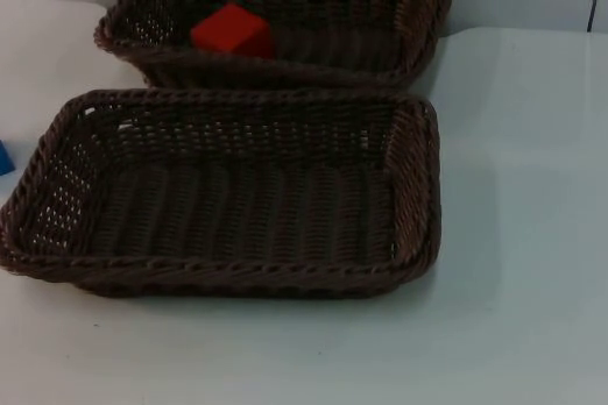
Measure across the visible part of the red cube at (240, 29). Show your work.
Physical size ≈ 6.4 cm
Opposite edges: (197, 24), (271, 34)
Apparent size = √((271 - 197)² + (34 - 24)²) = 75 px
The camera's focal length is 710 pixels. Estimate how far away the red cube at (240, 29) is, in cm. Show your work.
Distance = focal length · physical size / apparent size = 710 · 6.4 / 75 = 60.6 cm
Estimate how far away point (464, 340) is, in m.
0.477
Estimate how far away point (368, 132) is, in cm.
56.3
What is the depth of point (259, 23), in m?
0.618
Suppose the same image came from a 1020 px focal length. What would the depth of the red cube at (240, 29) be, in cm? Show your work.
Distance = focal length · physical size / apparent size = 1020 · 6.4 / 75 = 87.0 cm
